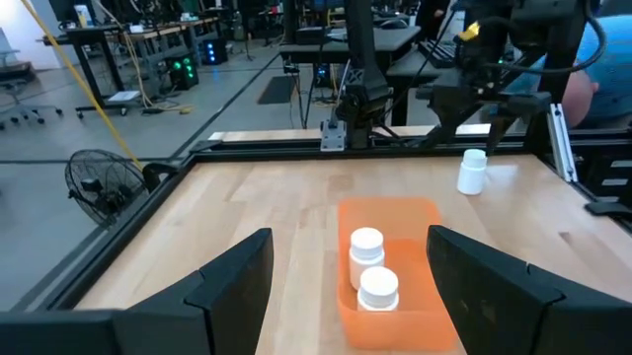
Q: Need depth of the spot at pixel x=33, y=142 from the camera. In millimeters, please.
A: Maybe 3225 millimeters.
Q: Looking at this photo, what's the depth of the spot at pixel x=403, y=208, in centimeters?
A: That's 43.4 centimeters.
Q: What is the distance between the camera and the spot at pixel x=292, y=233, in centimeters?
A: Estimated at 48.5 centimeters.
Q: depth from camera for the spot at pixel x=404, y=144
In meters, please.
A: It's roughly 0.685 meters from the lens.
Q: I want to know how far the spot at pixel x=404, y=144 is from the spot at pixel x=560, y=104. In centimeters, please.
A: Approximately 29.4 centimeters.
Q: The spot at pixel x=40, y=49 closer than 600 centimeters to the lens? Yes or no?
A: Yes.
